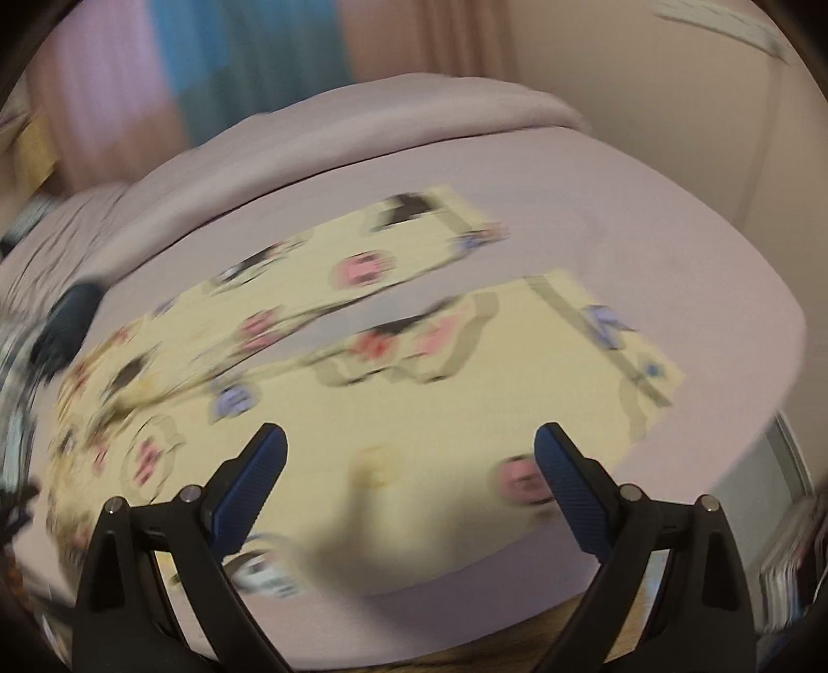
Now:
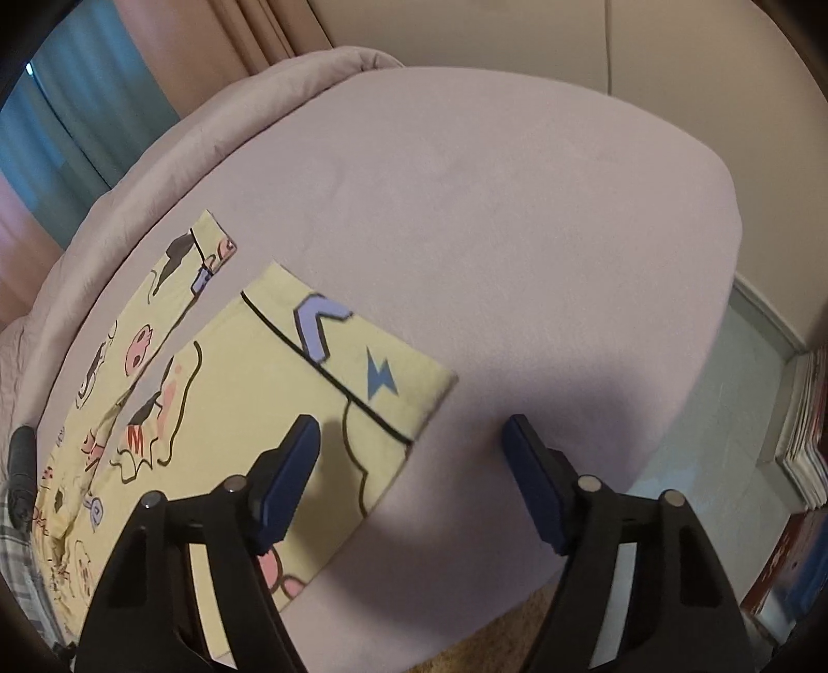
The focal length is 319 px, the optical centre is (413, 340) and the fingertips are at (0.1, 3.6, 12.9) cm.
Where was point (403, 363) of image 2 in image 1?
[670, 369]
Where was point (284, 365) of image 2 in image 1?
[577, 340]
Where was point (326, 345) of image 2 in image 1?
[622, 340]
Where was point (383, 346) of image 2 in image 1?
[655, 355]
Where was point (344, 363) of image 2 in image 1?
[632, 355]
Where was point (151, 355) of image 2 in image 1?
[397, 281]
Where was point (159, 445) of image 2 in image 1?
[429, 361]
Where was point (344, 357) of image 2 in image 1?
[632, 352]
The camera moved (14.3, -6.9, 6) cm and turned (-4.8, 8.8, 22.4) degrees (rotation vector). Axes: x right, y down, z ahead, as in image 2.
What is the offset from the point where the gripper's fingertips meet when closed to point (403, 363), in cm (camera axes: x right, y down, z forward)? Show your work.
In image 1: (670, 369)
Lens distortion: too large to triangulate
Depth by eye ~ 13.4 cm
Right of the camera = (x - centre x) * depth / focal length = (403 - 413) * 13.4 / 319 = -0.4 cm
Down from the camera = (y - centre y) * depth / focal length = (363 - 340) * 13.4 / 319 = 1.0 cm
Offset = (right, down, depth) - fingertips = (-0.4, 1.0, 13.4) - (0.1, 3.6, 12.9) = (-0.5, -2.6, 0.5) cm
Between the fingers? no
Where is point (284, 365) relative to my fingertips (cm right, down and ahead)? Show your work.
In image 1: (577, 340)
Lens distortion: too large to triangulate
Depth by eye ~ 14.6 cm
Right of the camera ~ -6.3 cm
Down from the camera ~ 1.2 cm
Offset = (right, down, depth) - fingertips = (-6.3, 1.2, 14.6) - (0.1, 3.6, 12.9) = (-6.4, -2.4, 1.7) cm
Between the fingers? no
